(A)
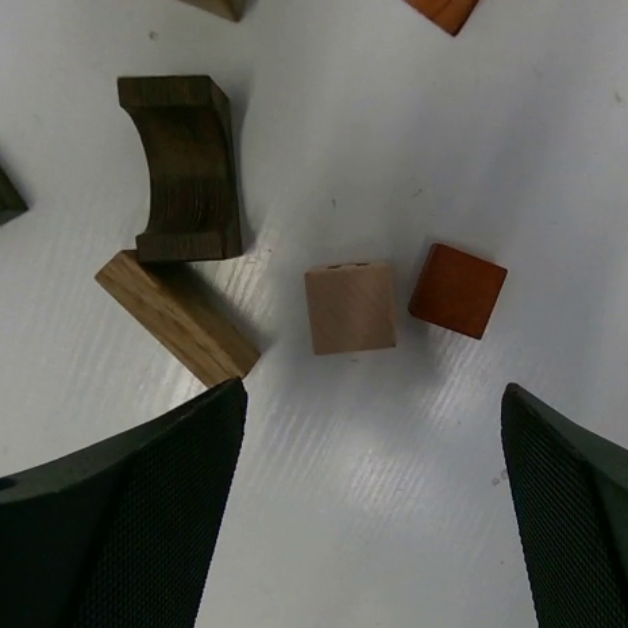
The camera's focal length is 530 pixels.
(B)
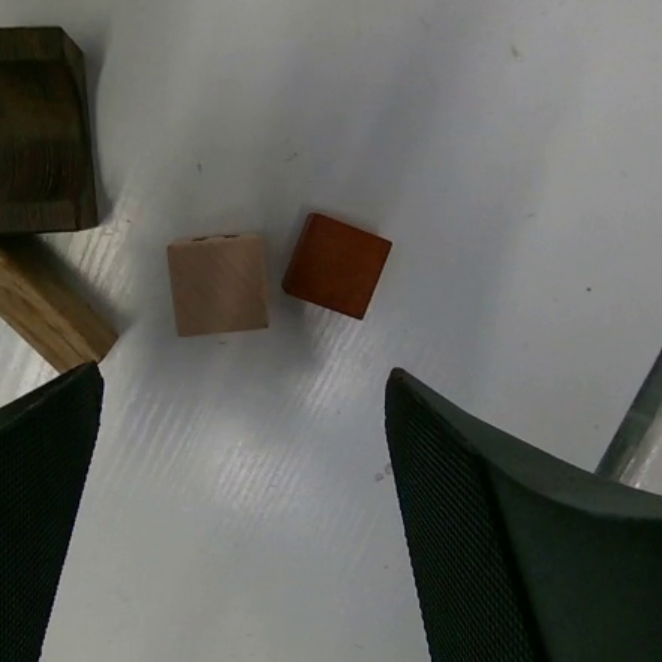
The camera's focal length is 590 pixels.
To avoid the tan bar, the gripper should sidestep right.
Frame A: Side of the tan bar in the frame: left.
